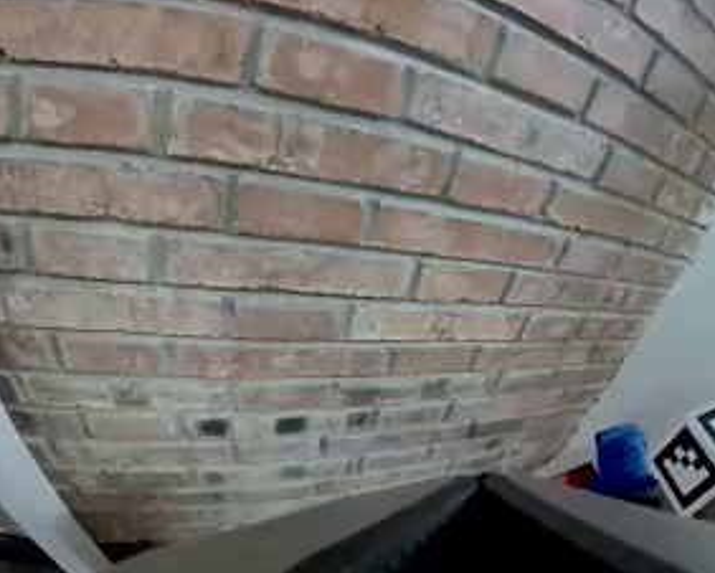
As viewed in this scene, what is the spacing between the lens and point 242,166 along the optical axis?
314 millimetres

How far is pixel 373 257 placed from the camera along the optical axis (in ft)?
1.258

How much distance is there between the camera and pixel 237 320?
1.305 ft

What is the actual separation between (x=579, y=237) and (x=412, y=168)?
240 millimetres

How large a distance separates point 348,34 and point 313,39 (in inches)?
1.05

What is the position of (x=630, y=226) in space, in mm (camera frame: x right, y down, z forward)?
(356, -84, 420)

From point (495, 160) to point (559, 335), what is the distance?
315 mm

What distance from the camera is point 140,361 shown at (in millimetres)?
405

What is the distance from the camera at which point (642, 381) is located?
22.23 inches

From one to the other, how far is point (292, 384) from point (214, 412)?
104 millimetres

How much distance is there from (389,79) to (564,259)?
12.03 inches

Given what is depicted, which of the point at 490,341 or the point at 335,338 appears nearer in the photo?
the point at 335,338

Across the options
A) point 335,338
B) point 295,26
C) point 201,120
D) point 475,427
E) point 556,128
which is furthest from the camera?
point 475,427

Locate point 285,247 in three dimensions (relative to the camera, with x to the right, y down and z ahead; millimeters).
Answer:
(-66, -36, 361)

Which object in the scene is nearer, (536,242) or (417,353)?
(536,242)

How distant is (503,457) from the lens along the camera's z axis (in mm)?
711

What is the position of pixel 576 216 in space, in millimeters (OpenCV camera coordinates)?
(253, -86, 396)

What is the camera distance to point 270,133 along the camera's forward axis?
0.302m

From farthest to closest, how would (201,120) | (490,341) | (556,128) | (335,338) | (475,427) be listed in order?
1. (475,427)
2. (490,341)
3. (335,338)
4. (556,128)
5. (201,120)

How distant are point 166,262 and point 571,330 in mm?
529

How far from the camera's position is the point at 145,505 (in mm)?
560

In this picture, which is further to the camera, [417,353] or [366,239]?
[417,353]

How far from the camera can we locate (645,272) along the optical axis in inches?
18.82
